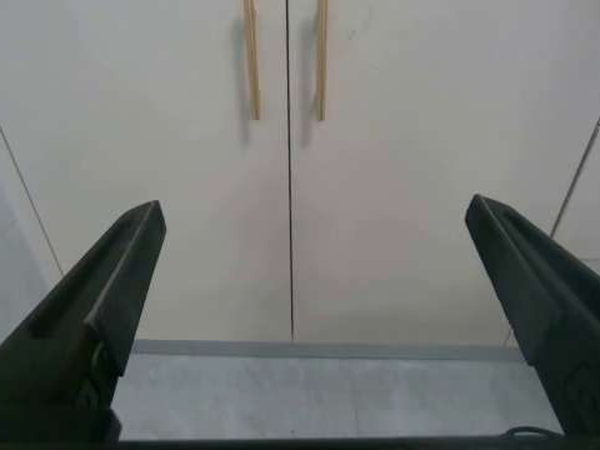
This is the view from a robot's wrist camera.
Give me the range from the camera to the spot at (263, 325).
A: 0.739 metres B: 1.388 metres C: 2.607 metres D: 0.393 metres
Answer: A
Any idea how far the spot at (188, 110) is from the spot at (331, 45)?
A: 0.652 metres B: 0.355 metres C: 0.193 metres
Answer: C
Give me the depth of the double cabinet doors located at (289, 163).
A: 0.327 metres B: 0.949 metres C: 1.617 metres D: 0.557 metres
Answer: D
Give the depth of the spot at (188, 110) relative to the camera.
A: 0.211 metres B: 0.135 metres C: 0.514 metres D: 0.329 metres
Answer: C
